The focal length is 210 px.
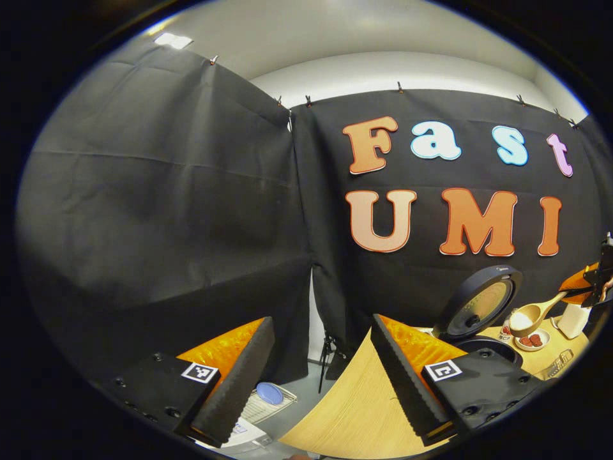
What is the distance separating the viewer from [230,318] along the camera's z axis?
0.551 m

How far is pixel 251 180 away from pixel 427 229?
753 mm

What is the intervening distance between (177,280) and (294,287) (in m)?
0.589

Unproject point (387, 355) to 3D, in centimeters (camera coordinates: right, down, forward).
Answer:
(4.8, 8.8, 9.6)

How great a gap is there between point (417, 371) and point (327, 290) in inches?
41.22

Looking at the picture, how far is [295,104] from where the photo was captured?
1099mm

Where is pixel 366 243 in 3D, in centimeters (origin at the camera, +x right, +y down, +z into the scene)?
(28.3, 7.4, 93.6)

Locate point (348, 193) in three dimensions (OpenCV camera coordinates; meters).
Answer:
(0.206, -0.201, 0.965)

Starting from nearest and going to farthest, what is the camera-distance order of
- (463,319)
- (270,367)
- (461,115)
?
(463,319)
(461,115)
(270,367)

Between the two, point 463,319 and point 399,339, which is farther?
point 463,319

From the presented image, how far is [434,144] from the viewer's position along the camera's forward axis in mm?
719

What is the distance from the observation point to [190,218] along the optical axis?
1.569 feet

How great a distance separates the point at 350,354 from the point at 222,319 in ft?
3.477

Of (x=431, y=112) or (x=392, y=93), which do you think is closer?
(x=431, y=112)

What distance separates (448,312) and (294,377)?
4.474 ft

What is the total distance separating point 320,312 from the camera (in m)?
1.076

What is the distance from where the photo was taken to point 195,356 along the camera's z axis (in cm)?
8.0

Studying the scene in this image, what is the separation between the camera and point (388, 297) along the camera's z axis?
2.869 feet

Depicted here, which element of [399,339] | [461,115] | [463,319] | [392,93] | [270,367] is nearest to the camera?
[399,339]

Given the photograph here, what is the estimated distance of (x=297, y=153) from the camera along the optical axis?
1.056 metres

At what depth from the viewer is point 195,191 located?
49.8 cm

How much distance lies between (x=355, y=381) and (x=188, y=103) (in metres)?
1.104

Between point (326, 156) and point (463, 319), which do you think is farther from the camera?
point (326, 156)
